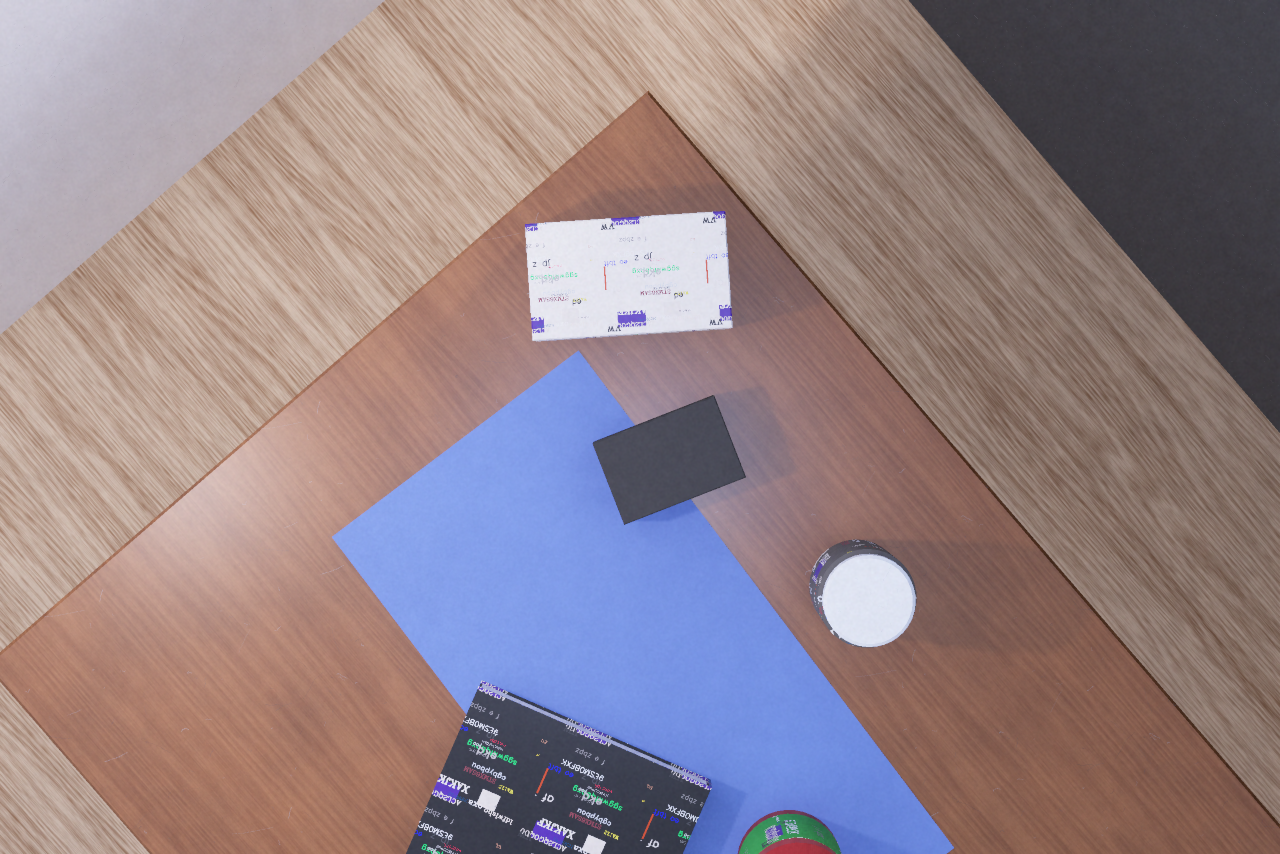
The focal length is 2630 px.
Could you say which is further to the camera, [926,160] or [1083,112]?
[926,160]

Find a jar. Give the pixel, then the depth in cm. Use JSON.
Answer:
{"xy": [862, 593], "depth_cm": 159.5}

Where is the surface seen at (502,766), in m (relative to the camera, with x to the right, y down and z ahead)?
(-0.088, 0.216, 1.677)

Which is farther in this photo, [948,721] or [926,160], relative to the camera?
[926,160]

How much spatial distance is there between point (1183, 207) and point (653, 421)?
0.676 meters

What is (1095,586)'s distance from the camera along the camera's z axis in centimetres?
252.6

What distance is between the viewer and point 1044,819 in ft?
5.610

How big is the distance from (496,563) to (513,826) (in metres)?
0.169

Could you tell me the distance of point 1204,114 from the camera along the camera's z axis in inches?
73.41

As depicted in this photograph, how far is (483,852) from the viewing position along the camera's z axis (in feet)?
5.508

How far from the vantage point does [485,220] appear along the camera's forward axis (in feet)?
8.267

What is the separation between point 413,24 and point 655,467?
3.193 ft

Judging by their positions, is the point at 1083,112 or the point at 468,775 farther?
the point at 1083,112

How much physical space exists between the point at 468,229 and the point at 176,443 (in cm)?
34.7

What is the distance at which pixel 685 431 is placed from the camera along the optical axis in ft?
5.451

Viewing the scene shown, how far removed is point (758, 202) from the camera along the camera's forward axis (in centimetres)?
251.8

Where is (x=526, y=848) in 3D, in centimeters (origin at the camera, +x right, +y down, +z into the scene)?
(-7.2, 26.9, 167.9)

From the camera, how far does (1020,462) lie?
2.524 m
